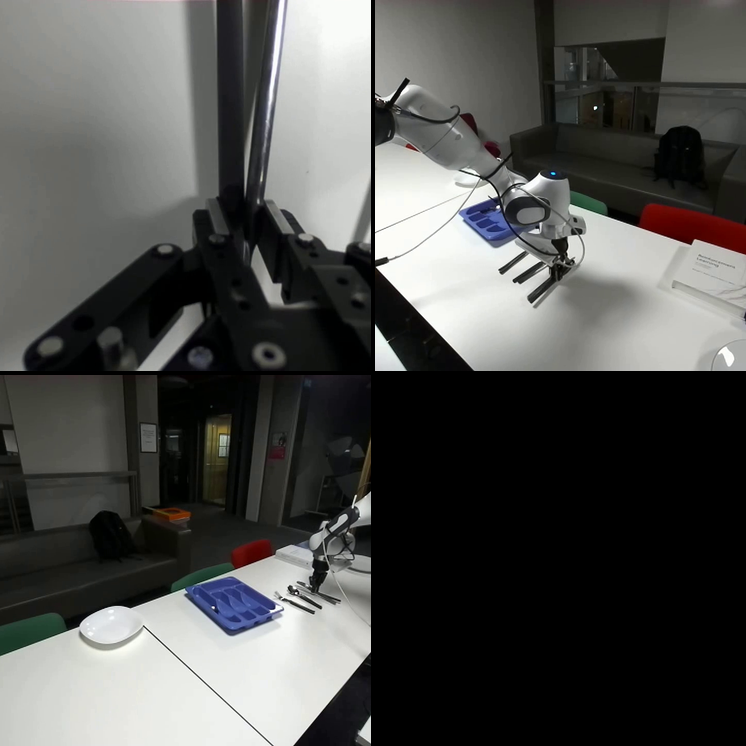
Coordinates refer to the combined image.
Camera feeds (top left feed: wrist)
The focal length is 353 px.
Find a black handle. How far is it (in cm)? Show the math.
Location: (230, 103)
Endpoints: (218, 103), (243, 103)
Apparent span = 243 - 218 = 25 px
Real span: about 1.1 cm
Distance from the camera = focal length * real span / apparent span = 353 * 1.1 / 25 = 15.5 cm
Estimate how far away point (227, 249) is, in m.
0.118
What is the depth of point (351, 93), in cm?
16.1
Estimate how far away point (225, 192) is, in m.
0.163
